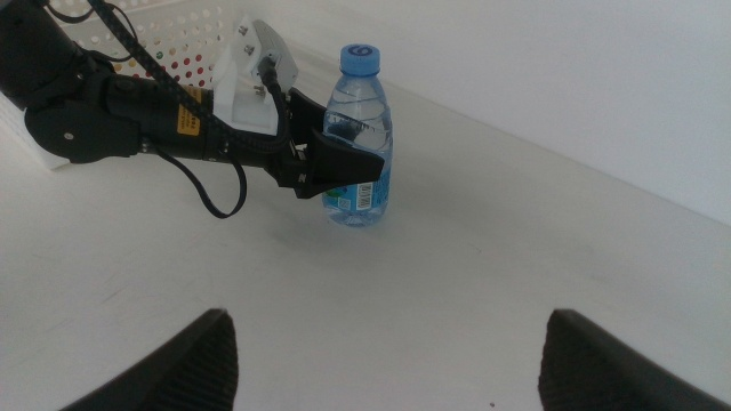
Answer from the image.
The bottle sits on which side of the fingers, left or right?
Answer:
left
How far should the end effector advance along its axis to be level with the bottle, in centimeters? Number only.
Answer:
31.2
